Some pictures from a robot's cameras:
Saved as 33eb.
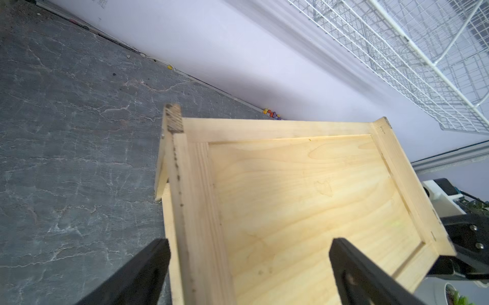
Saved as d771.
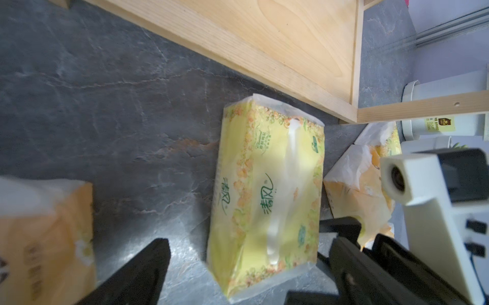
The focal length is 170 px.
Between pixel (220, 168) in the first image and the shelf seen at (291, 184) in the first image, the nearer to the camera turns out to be pixel (220, 168) in the first image.
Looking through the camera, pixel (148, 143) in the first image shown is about 30.8 centimetres away.
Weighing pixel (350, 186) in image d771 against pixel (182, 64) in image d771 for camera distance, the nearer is pixel (182, 64) in image d771.
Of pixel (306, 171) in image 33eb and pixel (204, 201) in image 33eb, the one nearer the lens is pixel (204, 201) in image 33eb.
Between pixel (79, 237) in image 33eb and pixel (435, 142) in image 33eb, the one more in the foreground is pixel (79, 237) in image 33eb.
